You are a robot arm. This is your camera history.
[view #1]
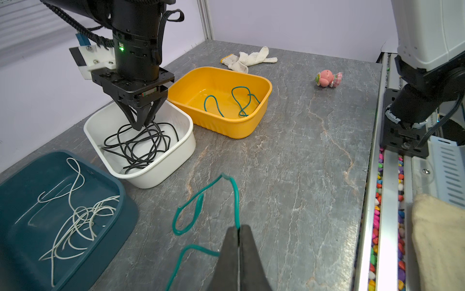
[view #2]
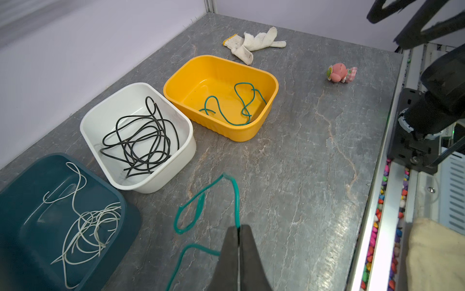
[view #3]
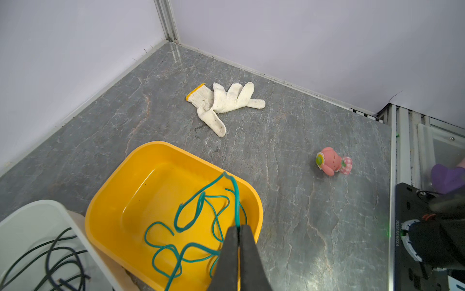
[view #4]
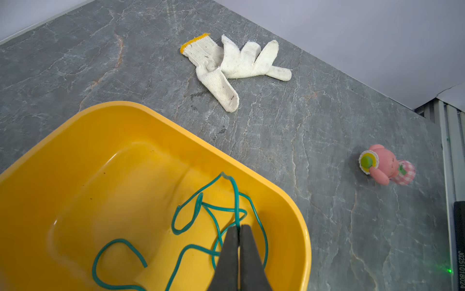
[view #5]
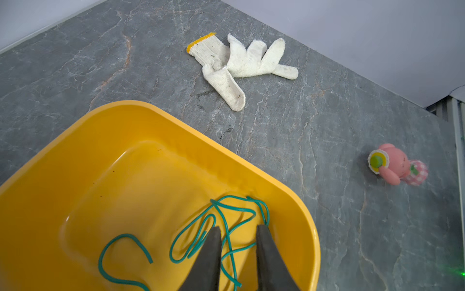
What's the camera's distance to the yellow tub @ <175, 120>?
16 cm.

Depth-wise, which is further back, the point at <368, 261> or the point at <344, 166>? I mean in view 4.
The point at <344, 166>.

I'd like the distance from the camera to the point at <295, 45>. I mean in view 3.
43 cm.

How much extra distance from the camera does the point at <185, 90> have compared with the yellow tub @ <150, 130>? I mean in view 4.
7 cm.

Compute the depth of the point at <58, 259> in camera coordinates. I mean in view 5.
15 cm.

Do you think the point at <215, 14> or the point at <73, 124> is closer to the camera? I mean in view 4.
The point at <73, 124>.

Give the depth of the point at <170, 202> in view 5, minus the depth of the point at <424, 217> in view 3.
-10 cm.

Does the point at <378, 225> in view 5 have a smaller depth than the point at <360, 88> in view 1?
Yes.

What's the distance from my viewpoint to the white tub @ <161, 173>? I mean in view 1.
30 cm.

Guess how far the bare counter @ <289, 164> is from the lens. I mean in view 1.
32 cm.

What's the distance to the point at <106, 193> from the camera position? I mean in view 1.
31 cm.

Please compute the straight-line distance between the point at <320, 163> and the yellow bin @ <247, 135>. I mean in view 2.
15 cm.

